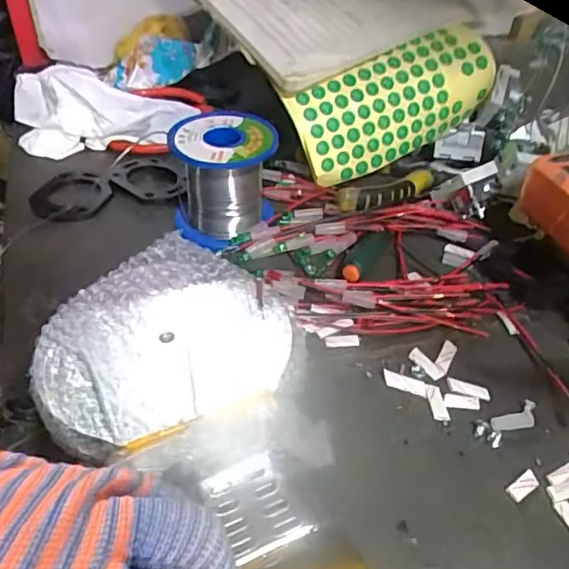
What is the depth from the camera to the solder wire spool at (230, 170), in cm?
36.3
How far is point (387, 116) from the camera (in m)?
0.40
